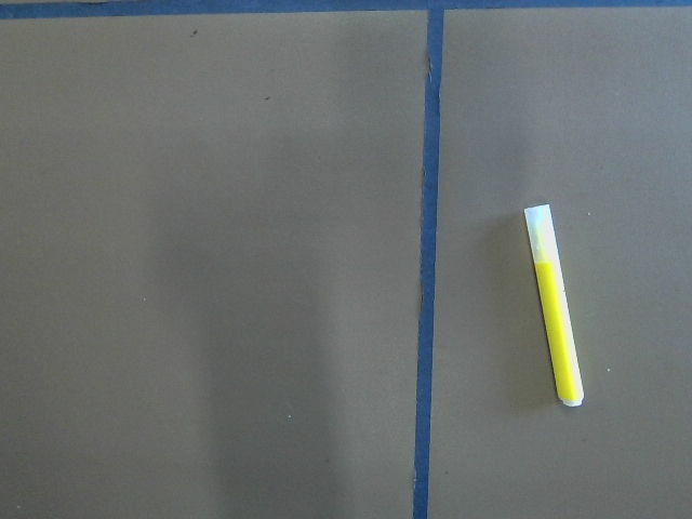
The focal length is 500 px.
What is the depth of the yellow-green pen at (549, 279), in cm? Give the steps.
Real span: about 13.3 cm
Edges: (536, 207), (573, 406)
Span in the image = sqrt((573 - 536)^2 + (406 - 207)^2) = 202 px
Depth = focal length * real span / span in the image = 500 * 13.3 / 202 = 32.9 cm
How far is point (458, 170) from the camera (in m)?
0.328
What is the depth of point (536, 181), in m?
0.324
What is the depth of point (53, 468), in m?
0.368
